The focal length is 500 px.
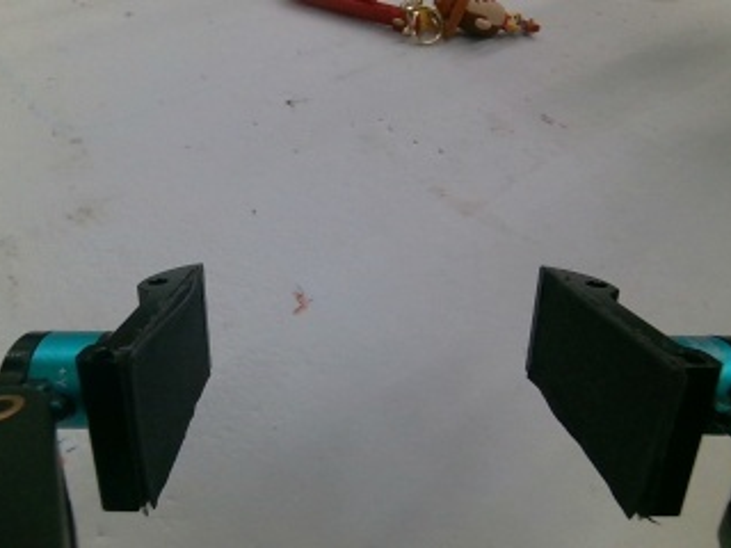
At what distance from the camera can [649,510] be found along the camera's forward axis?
3.01 inches

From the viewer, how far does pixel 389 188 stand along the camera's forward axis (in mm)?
251

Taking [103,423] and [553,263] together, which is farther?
[553,263]

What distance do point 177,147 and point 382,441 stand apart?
0.618 feet

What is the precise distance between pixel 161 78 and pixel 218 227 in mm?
149

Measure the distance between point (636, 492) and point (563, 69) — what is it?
351mm

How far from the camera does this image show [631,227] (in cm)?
24.9

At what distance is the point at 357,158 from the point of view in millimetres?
266

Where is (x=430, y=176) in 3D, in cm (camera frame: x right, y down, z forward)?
(3.3, -5.0, 26.1)

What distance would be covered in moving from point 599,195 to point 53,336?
25.8 centimetres

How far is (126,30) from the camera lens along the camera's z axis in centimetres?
34.9

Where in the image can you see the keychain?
(432, 14)

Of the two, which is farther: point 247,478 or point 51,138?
point 51,138

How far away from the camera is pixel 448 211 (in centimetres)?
24.4

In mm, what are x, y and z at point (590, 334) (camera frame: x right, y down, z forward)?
(38, 10, 89)

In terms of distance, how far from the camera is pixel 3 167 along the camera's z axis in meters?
0.232

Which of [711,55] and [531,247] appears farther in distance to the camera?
[711,55]

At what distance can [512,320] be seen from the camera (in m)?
0.202
